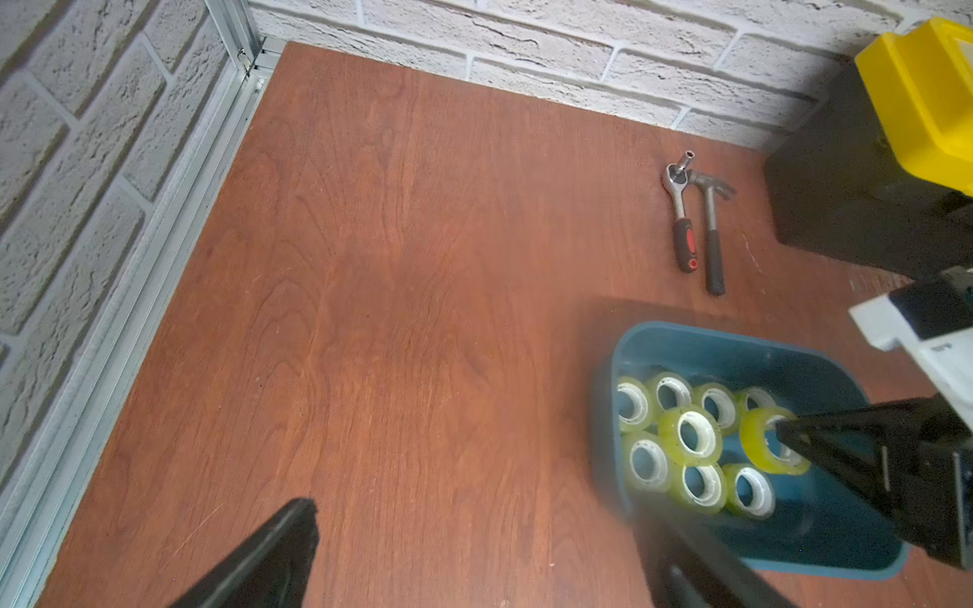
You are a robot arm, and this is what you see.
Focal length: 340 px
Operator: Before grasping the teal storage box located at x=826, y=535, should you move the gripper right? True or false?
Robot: true
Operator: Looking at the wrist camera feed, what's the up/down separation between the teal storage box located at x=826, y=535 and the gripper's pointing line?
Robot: down by 0.212 m
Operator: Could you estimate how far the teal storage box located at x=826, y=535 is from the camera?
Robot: 0.299 m
